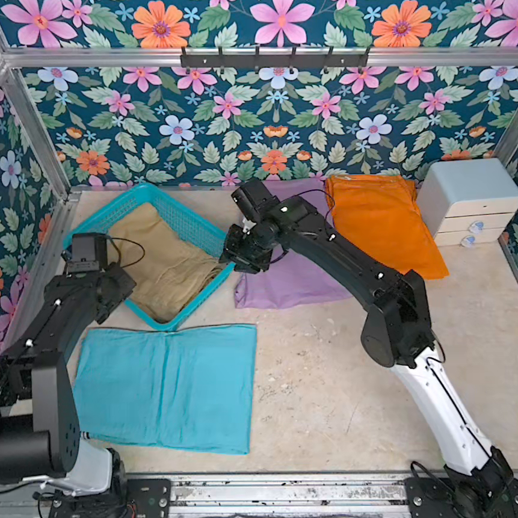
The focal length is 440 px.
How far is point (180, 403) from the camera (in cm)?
84.4
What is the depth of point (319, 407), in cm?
85.9
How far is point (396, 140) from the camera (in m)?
1.156
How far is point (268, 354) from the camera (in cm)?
92.7
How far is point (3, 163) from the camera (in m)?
1.003
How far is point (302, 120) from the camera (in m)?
1.101
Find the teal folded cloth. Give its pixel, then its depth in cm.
(191, 388), 86.2 cm
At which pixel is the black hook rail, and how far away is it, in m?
(257, 61), 0.940 m
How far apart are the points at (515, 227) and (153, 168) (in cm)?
97.0
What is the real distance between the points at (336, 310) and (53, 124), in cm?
82.9
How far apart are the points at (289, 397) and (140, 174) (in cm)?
71.9
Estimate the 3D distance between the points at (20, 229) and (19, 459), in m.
0.754
